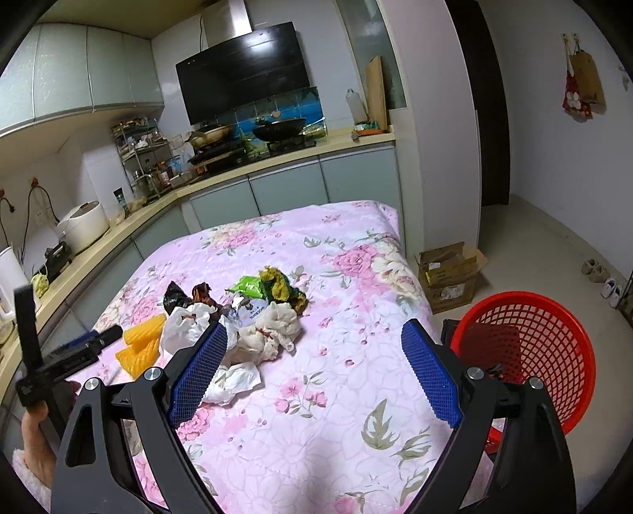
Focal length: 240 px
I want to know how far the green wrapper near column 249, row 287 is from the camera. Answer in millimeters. 332 mm
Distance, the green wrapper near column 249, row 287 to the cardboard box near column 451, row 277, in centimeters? 92.1 cm
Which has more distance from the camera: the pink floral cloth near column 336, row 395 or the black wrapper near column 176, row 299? The black wrapper
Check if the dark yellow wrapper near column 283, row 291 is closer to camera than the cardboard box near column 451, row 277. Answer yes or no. Yes
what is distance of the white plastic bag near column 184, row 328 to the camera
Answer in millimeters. 209 mm
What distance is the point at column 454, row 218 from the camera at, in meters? 0.969 m
